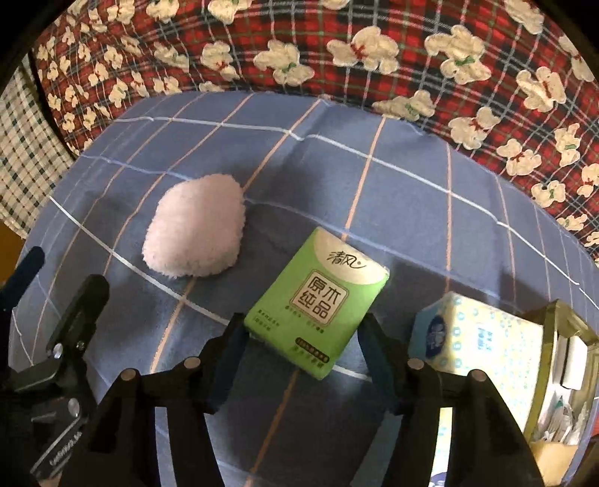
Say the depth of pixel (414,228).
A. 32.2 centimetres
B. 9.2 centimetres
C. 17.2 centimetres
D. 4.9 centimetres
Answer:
C. 17.2 centimetres
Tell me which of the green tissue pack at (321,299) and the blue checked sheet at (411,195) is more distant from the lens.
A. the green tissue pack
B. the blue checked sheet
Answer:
B. the blue checked sheet
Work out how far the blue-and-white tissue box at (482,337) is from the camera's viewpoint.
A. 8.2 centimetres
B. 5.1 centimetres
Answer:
A. 8.2 centimetres
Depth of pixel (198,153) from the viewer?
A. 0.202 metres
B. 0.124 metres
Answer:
A. 0.202 metres
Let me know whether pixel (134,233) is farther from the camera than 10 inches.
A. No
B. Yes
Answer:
A. No
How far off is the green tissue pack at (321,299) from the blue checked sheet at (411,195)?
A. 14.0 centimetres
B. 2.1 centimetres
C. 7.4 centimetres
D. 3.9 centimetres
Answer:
A. 14.0 centimetres
